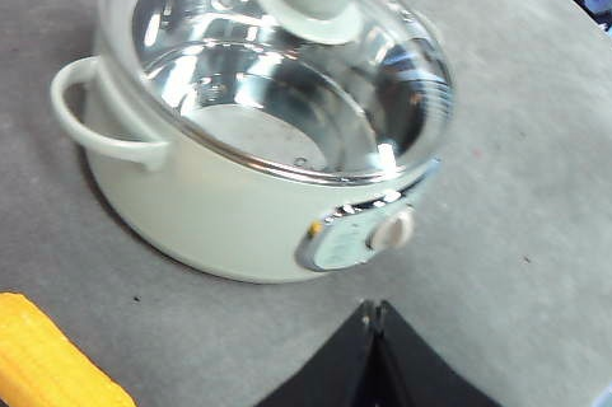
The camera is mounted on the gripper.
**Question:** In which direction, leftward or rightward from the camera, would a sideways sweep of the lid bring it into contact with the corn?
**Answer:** Leftward

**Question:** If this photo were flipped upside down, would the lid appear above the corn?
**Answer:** No

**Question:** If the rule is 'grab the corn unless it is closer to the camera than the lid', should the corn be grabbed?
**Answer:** No

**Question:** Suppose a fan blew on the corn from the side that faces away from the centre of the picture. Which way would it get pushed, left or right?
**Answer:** Right

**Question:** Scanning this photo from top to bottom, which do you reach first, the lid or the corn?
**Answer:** The lid

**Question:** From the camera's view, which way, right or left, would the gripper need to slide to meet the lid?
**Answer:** Left

